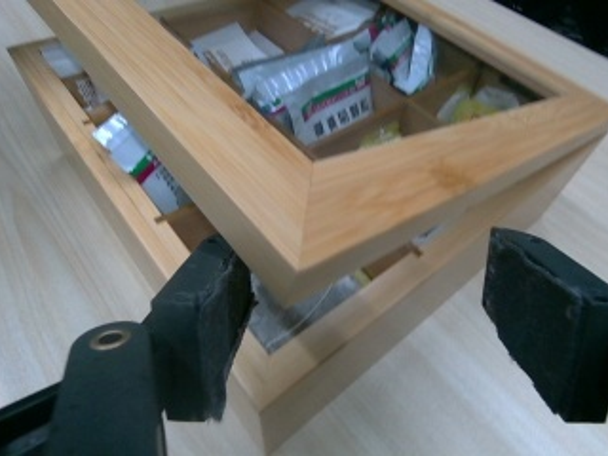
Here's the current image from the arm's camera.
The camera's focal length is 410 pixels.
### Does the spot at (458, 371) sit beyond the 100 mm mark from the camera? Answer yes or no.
yes

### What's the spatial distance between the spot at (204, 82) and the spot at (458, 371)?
approx. 177 mm

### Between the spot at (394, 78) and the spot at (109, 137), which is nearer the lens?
the spot at (109, 137)

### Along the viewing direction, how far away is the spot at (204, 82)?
approx. 119 mm

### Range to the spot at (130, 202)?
approx. 164 mm

